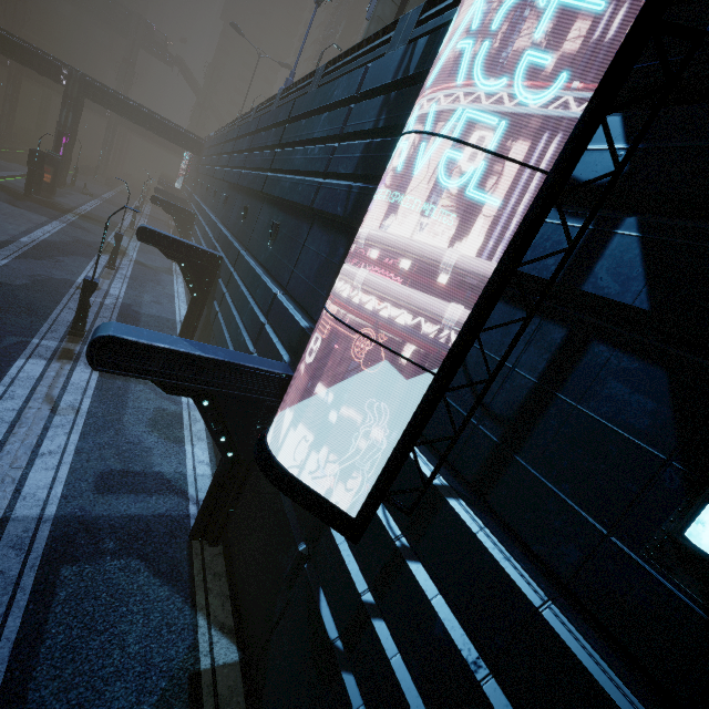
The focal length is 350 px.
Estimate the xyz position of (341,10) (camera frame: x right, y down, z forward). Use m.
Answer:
(-1.83, -49.36, 50.88)

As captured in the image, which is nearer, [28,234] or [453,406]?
[453,406]

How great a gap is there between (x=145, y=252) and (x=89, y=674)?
1294 inches

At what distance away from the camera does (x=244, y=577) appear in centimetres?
782

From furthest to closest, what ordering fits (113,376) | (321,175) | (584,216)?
(113,376) > (321,175) > (584,216)

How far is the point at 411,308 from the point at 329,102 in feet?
26.5

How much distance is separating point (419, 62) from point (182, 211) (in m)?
30.1

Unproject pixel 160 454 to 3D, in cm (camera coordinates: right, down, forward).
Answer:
(-586, 302, 1068)

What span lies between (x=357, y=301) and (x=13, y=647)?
25.7 feet

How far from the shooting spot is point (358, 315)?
6602 millimetres

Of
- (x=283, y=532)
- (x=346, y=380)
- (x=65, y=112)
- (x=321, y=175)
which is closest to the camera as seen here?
(x=346, y=380)

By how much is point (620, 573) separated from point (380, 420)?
3.13m

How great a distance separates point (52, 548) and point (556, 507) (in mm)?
9190

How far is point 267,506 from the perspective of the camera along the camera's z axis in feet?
23.8

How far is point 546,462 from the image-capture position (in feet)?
11.0

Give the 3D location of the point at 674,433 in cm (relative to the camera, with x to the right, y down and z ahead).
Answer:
(241, 60, 267)

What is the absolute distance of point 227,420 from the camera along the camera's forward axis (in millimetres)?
7348

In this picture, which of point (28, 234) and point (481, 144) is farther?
point (28, 234)

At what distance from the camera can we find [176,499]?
952 cm

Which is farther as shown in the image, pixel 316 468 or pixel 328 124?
pixel 328 124

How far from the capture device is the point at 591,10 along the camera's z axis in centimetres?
393

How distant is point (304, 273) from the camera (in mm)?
9172

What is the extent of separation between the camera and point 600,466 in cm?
299
